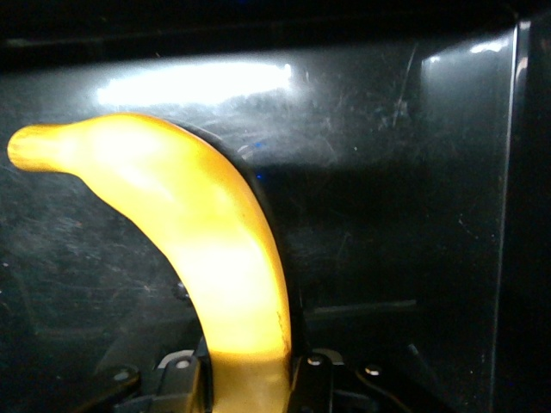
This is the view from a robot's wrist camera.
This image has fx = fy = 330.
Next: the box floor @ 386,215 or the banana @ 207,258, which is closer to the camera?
the banana
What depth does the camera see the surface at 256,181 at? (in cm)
14.3 centimeters
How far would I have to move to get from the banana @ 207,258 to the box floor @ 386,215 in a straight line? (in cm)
8.4 centimeters
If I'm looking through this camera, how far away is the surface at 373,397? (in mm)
100 millimeters
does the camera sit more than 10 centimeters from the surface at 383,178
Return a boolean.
true
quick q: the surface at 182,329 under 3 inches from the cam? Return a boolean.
false
